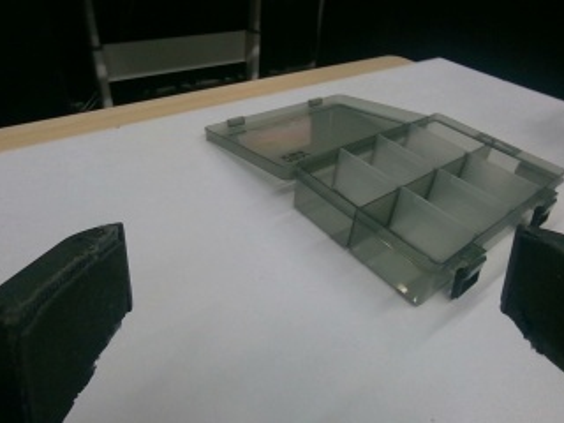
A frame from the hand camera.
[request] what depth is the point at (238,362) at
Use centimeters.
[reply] around 21.4 cm
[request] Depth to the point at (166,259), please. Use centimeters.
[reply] around 26.8 cm
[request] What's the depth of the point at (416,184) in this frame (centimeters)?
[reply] around 30.1 cm
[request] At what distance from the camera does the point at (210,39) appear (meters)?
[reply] around 1.839 m
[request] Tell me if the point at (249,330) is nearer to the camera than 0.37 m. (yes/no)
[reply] yes
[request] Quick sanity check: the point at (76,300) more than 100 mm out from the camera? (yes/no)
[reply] no
